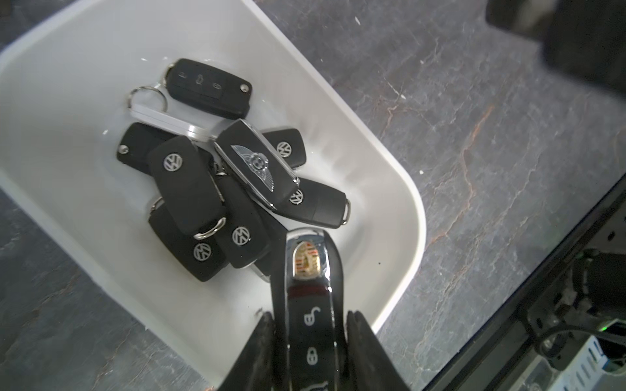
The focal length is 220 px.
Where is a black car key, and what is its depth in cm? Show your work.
Location: (199, 84)
Endpoints: (201, 109), (216, 68)
Size in pixels = sqrt((216 - 201)**2 + (109 - 68)**2) = 44 px
Physical size ~ 3.5 cm
Distance = focal length * physical size / size in pixels = 220 * 3.5 / 44 = 17.5 cm
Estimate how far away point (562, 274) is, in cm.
24.0
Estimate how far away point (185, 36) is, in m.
0.17
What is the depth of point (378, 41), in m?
0.24
